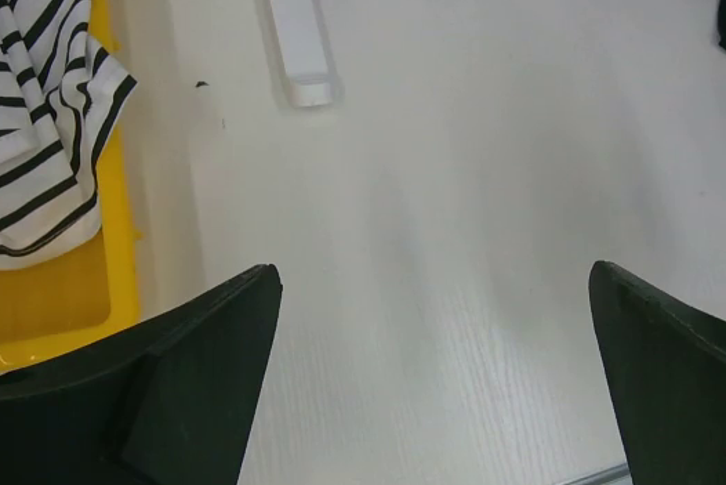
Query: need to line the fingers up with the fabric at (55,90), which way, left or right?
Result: left
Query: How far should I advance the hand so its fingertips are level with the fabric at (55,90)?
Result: around 0.146 metres
